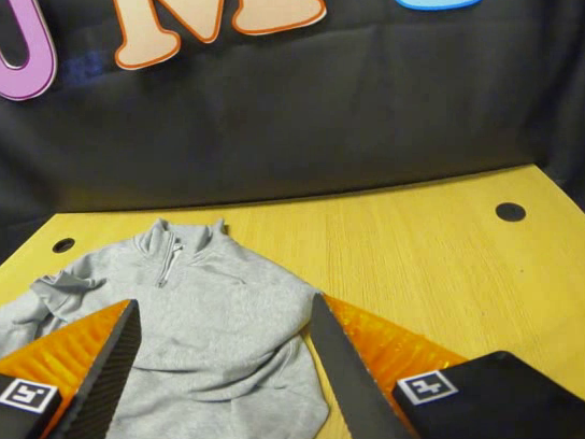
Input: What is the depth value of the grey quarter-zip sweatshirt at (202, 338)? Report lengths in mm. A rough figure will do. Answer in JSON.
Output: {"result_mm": 363}
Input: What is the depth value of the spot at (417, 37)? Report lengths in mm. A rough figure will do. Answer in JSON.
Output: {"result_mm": 460}
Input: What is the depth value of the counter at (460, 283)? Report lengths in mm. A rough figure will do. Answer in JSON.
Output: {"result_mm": 416}
